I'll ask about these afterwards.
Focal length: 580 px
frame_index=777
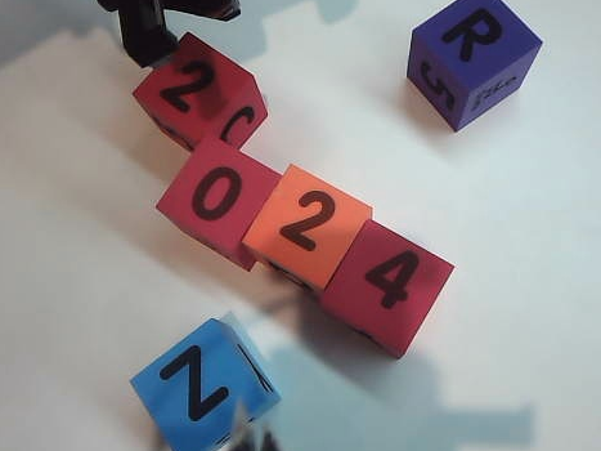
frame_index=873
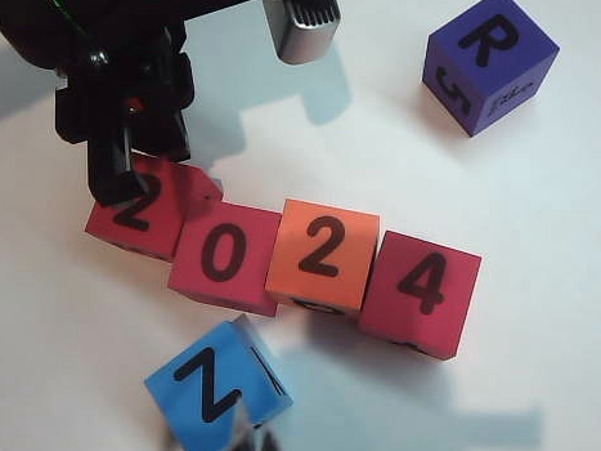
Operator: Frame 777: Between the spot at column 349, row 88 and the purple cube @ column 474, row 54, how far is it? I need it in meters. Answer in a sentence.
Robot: Measured in 3D, the distance from the purple cube @ column 474, row 54 to the spot at column 349, row 88 is 0.086 m.
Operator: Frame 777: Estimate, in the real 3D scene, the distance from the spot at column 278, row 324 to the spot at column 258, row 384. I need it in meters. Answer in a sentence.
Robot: The straight-line distance between the spot at column 278, row 324 and the spot at column 258, row 384 is 0.059 m.
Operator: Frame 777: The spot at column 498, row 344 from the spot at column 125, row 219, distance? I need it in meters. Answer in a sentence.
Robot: Going straight from the spot at column 498, row 344 to the spot at column 125, row 219 covers 0.235 m.
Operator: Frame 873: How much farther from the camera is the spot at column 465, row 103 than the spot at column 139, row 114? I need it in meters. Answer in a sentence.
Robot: The distance from the camera to the spot at column 465, row 103 minus the distance to the spot at column 139, row 114 comes out to 0.054 m.
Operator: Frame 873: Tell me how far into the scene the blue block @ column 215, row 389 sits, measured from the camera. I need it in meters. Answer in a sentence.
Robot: The blue block @ column 215, row 389 is at a depth of 0.288 m.
